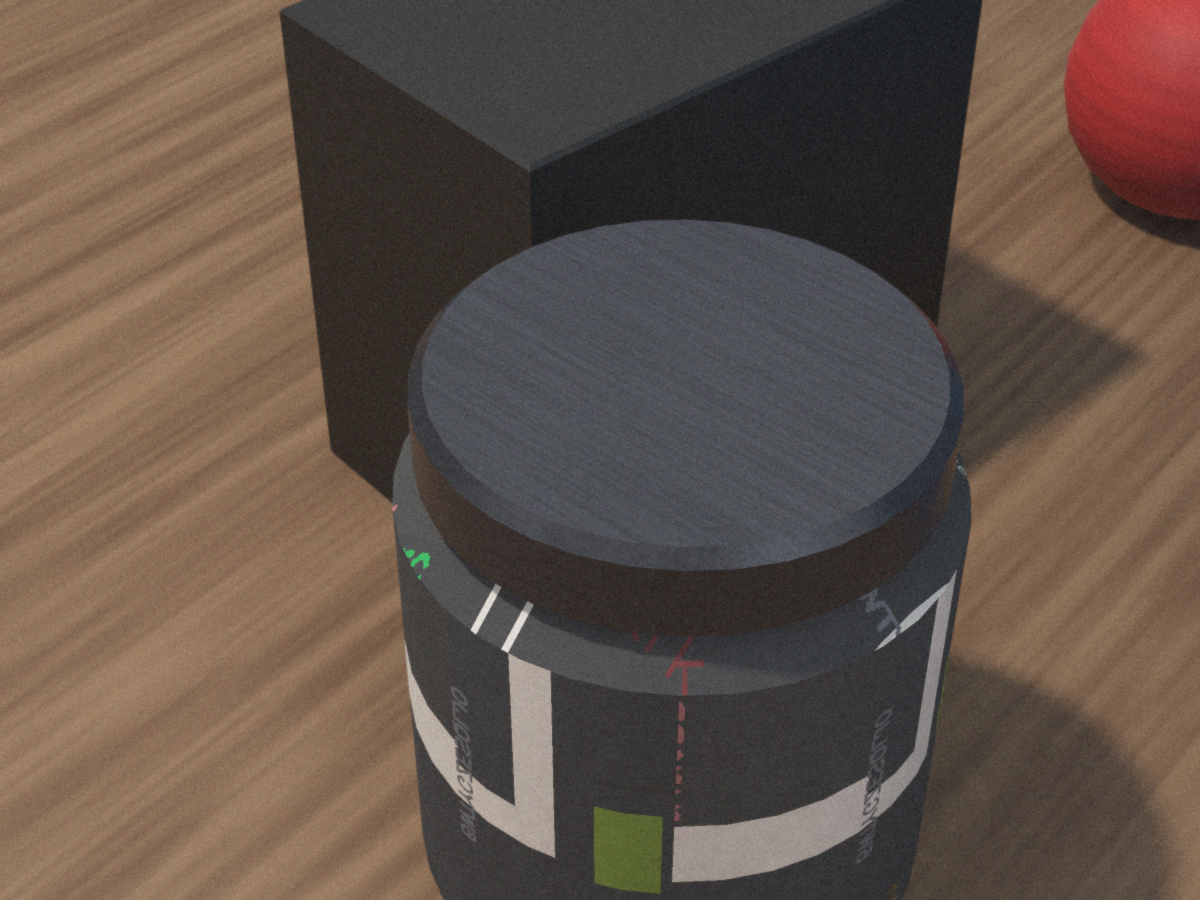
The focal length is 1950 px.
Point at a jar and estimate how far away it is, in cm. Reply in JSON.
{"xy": [678, 570], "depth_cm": 22.9}
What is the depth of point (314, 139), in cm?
33.6
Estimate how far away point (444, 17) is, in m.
0.322
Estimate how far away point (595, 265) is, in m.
0.272
